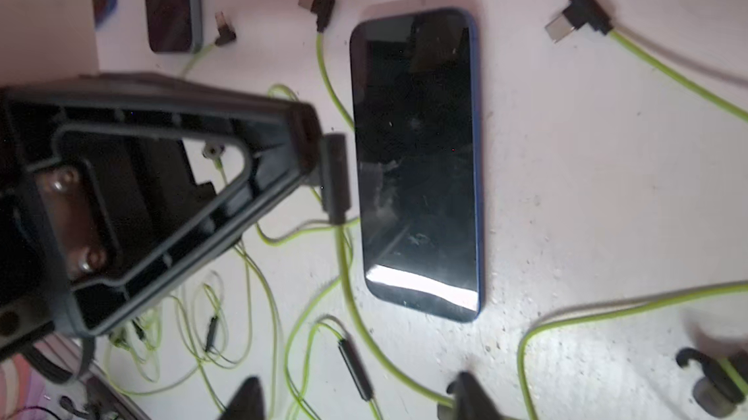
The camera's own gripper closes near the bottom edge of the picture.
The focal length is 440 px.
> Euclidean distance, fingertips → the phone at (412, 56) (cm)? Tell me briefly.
It's 16.5 centimetres.
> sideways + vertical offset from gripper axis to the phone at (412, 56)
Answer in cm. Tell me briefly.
Go 2.4 centimetres right and 2.5 centimetres up.
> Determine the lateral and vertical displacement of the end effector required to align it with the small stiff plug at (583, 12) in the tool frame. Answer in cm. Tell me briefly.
Shift 9.0 centimetres right and 5.3 centimetres up.
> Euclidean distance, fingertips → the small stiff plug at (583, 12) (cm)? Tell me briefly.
It's 16.2 centimetres.
